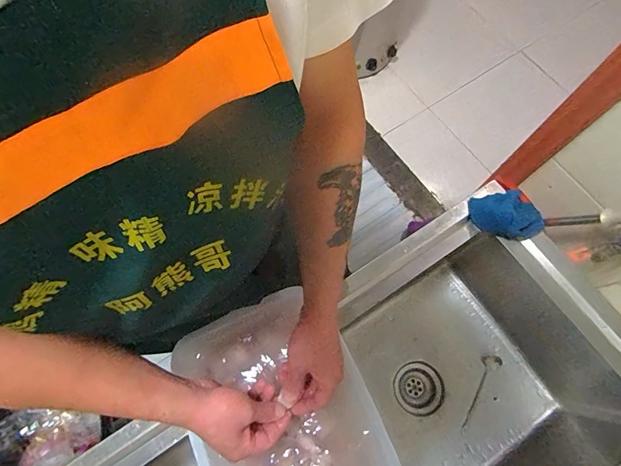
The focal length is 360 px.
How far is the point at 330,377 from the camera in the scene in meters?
0.47

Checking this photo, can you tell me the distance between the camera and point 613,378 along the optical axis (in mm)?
613

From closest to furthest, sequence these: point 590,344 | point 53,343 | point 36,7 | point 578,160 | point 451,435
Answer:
1. point 36,7
2. point 53,343
3. point 590,344
4. point 451,435
5. point 578,160

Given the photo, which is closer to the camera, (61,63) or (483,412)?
(61,63)

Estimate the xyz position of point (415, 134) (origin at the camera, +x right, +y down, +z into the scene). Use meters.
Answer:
(0.473, -0.445, 1.617)

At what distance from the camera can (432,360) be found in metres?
0.84

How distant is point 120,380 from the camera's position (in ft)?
1.24

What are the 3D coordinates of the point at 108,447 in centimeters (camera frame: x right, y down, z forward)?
(-31.5, 33.5, 56.1)

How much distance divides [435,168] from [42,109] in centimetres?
155.1

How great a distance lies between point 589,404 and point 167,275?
32.31 inches

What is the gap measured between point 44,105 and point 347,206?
28.8 centimetres

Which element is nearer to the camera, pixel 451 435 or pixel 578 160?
pixel 451 435

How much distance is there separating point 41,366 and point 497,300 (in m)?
0.83

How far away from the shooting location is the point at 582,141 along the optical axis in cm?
84.8

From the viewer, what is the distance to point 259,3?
8.12 inches

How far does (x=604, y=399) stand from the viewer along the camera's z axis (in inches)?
25.74

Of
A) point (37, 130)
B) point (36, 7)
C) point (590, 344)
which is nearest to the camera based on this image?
point (36, 7)

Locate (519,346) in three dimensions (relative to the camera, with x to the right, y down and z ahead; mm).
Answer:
(478, 259, 822)

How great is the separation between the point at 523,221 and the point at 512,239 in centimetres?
3.7

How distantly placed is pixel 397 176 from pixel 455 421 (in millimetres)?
1047

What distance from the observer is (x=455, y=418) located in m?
0.80

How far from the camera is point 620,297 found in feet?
2.06
